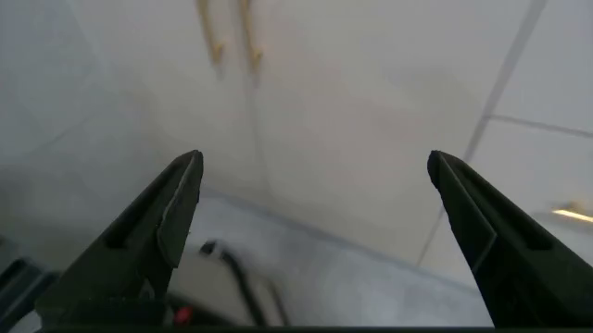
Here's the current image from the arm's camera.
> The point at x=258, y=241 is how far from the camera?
About 91.6cm from the camera.
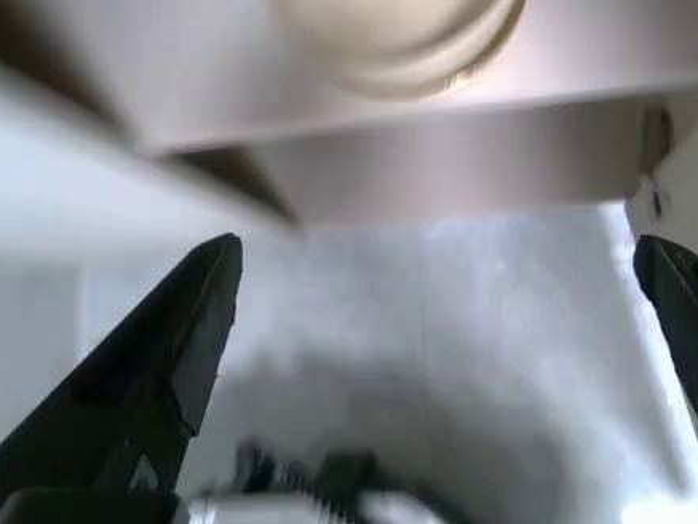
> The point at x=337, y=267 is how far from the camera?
About 78.5cm from the camera.
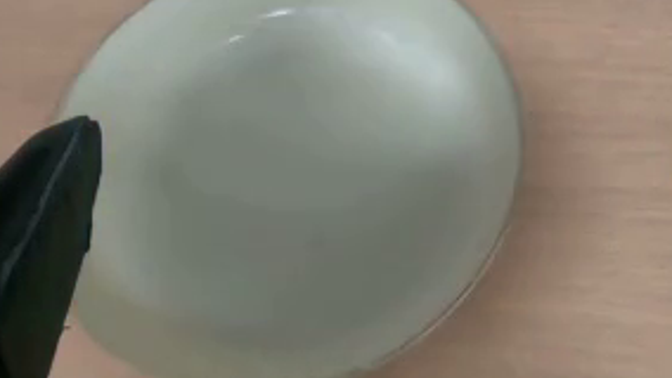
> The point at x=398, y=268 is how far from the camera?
About 24.3cm from the camera.
